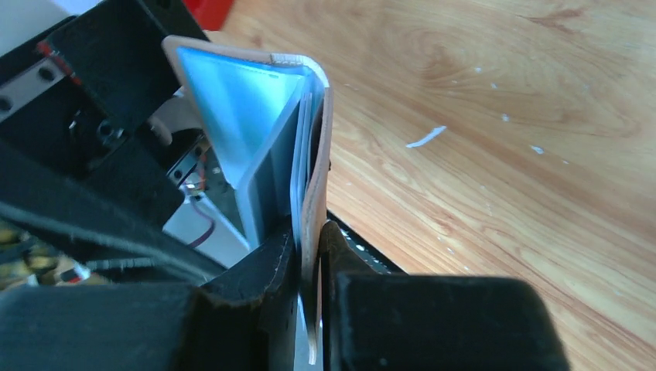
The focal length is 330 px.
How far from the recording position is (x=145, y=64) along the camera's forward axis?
0.523 ft

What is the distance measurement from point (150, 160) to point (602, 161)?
0.24m

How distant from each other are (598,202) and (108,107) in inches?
10.11

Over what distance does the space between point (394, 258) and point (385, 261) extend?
1.2 centimetres

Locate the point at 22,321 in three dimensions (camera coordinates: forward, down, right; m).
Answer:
(0.032, 0.013, -0.029)

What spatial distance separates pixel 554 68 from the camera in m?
0.18

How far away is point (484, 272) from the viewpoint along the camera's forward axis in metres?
0.23

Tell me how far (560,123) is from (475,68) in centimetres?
5.9

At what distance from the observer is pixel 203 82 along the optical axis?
0.16 metres

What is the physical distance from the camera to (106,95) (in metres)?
0.15

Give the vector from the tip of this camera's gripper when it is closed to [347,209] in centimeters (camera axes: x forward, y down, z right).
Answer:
(16.0, 0.6, 2.7)

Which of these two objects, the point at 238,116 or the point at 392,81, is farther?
the point at 392,81

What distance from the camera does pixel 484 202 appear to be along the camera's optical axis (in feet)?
0.73

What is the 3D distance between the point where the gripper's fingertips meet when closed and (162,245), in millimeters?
61

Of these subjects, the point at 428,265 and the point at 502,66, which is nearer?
the point at 502,66

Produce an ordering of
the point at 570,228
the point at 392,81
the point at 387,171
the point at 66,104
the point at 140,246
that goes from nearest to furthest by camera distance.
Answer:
the point at 140,246 < the point at 66,104 < the point at 570,228 < the point at 392,81 < the point at 387,171

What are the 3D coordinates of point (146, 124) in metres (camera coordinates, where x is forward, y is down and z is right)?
(0.183, -0.033, -0.099)

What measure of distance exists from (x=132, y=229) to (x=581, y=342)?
25.8cm

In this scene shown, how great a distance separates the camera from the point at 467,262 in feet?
0.79

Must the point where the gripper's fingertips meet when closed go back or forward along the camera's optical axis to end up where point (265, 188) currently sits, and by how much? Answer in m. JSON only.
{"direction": "back", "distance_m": 0.033}

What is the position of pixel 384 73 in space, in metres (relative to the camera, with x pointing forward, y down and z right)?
(0.253, -0.084, 0.045)

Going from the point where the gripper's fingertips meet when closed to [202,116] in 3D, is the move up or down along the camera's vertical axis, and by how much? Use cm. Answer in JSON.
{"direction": "up", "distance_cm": 5.4}

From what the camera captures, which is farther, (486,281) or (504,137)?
(504,137)

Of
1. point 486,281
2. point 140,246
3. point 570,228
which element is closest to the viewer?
point 486,281

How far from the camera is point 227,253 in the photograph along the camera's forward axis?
1.589ft

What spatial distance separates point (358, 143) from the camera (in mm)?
284
